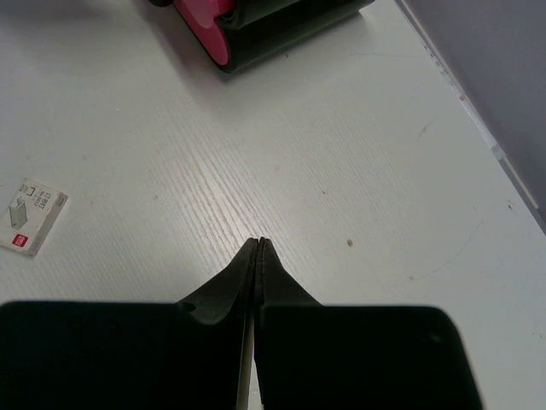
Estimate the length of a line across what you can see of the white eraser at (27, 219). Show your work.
True span: about 5.4 cm
Endpoints: (11, 249), (46, 186)
Apparent span = sqrt((46 - 11)^2 + (249 - 186)^2) = 72 px
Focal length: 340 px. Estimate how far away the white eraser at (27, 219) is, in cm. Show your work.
Depth = focal length * true span / apparent span = 340 * 5.4 / 72 = 25.5 cm
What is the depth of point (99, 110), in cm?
30.3
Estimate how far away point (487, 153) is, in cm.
38.9
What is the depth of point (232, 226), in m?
0.308
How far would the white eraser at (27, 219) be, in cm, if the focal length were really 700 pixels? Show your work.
Depth = focal length * true span / apparent span = 700 * 5.4 / 72 = 52.5 cm
